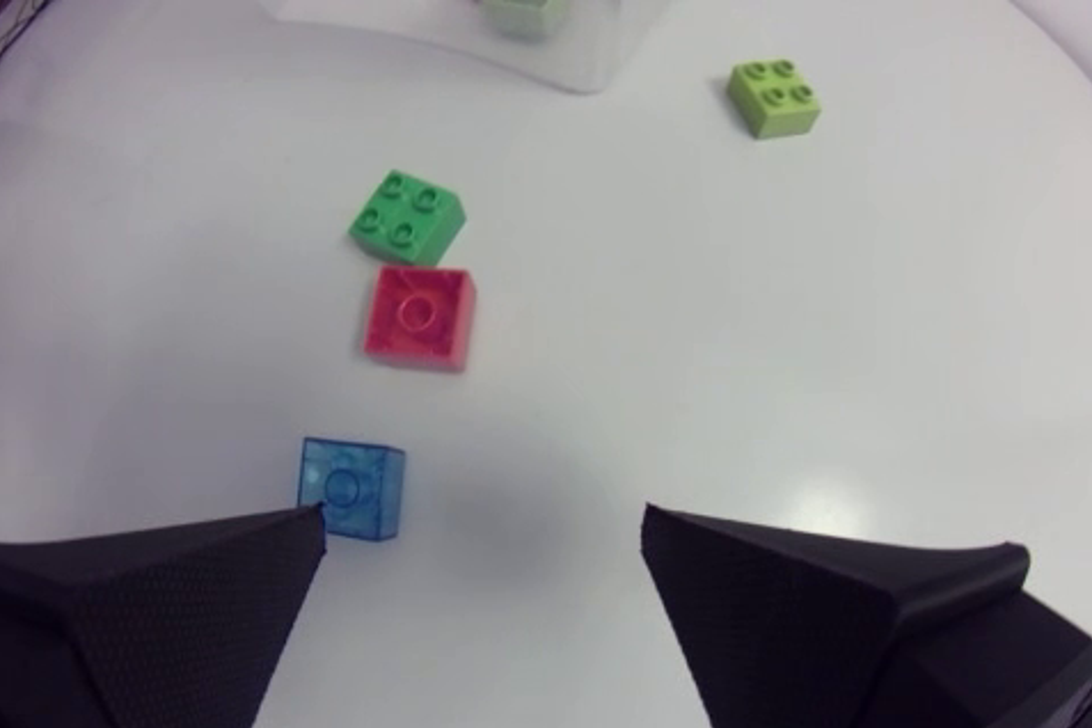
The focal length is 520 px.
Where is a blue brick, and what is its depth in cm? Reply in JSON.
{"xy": [351, 486], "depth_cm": 16.6}
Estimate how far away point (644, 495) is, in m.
0.172
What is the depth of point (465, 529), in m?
0.178
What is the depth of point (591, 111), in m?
0.204
